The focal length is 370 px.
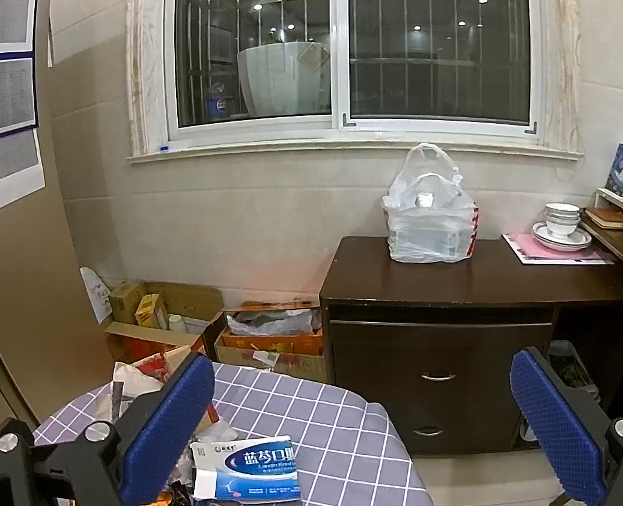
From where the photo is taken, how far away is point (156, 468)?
0.07m

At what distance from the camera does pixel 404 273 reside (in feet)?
3.07

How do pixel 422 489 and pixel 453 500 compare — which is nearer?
pixel 422 489

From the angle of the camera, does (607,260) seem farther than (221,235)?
No

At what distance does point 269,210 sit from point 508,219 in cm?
81.2

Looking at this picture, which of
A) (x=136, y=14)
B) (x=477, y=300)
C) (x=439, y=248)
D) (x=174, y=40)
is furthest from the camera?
(x=174, y=40)

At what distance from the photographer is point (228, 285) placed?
4.711 ft

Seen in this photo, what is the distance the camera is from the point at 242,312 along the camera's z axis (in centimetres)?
127.5

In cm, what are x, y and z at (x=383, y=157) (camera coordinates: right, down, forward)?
(22.1, -29.8, 111.5)

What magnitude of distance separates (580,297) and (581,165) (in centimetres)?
51.9

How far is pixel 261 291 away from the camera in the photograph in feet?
4.62

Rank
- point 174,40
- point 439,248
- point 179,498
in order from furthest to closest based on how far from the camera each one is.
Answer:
point 174,40 → point 439,248 → point 179,498

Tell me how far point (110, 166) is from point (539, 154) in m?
1.60

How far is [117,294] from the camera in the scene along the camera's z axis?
135.8 centimetres

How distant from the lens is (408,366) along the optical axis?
87.6 centimetres

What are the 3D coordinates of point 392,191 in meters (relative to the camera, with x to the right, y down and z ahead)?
(0.227, -0.175, 1.021)

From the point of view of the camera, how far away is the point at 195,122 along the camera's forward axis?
4.477ft

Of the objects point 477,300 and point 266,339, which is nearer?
point 477,300

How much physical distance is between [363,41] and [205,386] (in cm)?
123.5

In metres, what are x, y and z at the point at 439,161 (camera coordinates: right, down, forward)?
(0.371, -0.270, 1.020)

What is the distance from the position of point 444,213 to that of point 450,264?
147 millimetres

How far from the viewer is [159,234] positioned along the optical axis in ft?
4.66

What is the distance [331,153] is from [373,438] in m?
0.92
